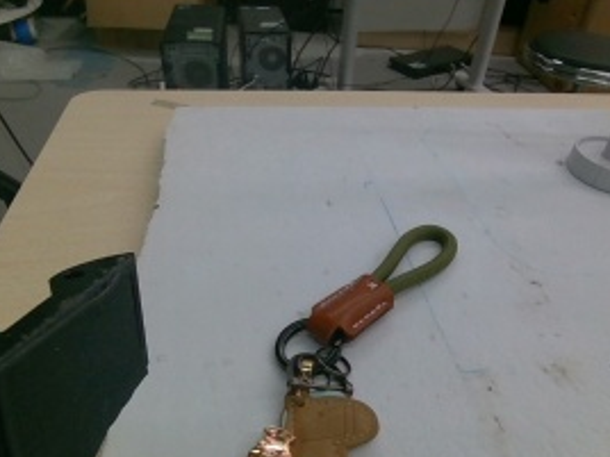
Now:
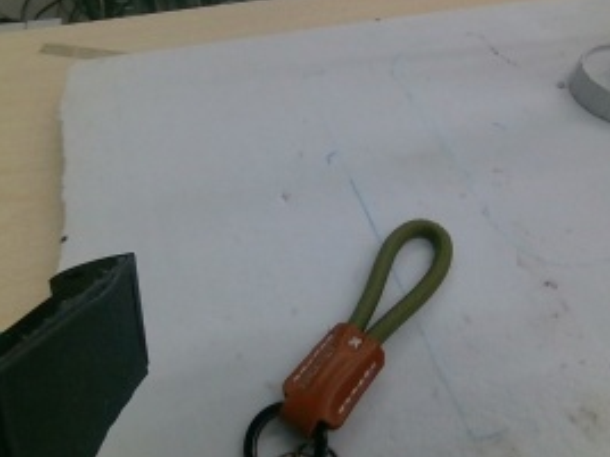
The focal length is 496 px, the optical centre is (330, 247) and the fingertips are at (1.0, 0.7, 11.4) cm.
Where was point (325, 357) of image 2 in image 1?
[347, 292]
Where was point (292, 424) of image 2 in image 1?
[314, 332]
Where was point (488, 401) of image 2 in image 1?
[475, 348]
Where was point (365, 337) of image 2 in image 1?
[381, 284]
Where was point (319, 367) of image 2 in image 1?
[342, 298]
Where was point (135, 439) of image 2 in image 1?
[189, 331]
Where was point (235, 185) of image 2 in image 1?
[291, 191]
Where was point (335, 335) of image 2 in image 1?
[357, 281]
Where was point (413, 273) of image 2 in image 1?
[422, 260]
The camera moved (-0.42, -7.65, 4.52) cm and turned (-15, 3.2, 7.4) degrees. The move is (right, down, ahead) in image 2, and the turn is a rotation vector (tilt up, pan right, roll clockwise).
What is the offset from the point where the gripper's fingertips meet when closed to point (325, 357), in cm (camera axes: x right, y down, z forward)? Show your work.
Match in image 1: (347, 292)
Lens distortion: small
With the camera's turn undone = (347, 292) rotated by (15, -3.2, -7.4) degrees = (316, 161)
Disparity in y = 161 - 357 = -196 px
Pixels from centre = 161 - 247 = -86 px
Depth = (focal length * move down - pixels from centre * move ahead) / disparity = (496 * (-7.65) - (-86) * 4.52) / (-196) = (-3794.4 - (-388.72)) / (-196) = -3405.68 / (-196) = 17.4 cm
Right of the camera = (x - centre x) * depth / focal length = (325 - 330) * 17.4 / 496 = -0.2 cm
Down from the camera = (y - centre y) * depth / focal length = (357 - 247) * 17.4 / 496 = 3.9 cm
From the fingertips = (right, down, depth) - fingertips = (-0.2, 3.9, 17.4) - (1.0, 0.7, 11.4) = (-1.2, 3.2, 6.0) cm
Is that point where the fingertips would close? no
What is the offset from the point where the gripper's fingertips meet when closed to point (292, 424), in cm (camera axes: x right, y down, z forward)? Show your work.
Match in image 1: (314, 332)
Lens distortion: small
With the camera's turn undone = (314, 332) rotated by (15, -3.2, -7.4) degrees = (289, 205)
Disparity in y = 205 - 424 = -219 px
Pixels from centre = 205 - 247 = -42 px
Depth = (focal length * move down - pixels from centre * move ahead) / disparity = (496 * (-7.65) - (-42) * 4.52) / (-219) = (-3794.4 - (-189.84)) / (-219) = -3604.56 / (-219) = 16.5 cm
Right of the camera = (x - centre x) * depth / focal length = (292 - 330) * 16.5 / 496 = -1.3 cm
Down from the camera = (y - centre y) * depth / focal length = (424 - 247) * 16.5 / 496 = 5.9 cm
From the fingertips = (right, down, depth) - fingertips = (-1.3, 5.9, 16.5) - (1.0, 0.7, 11.4) = (-2.3, 5.2, 5.1) cm
Is that point where the fingertips would close? no
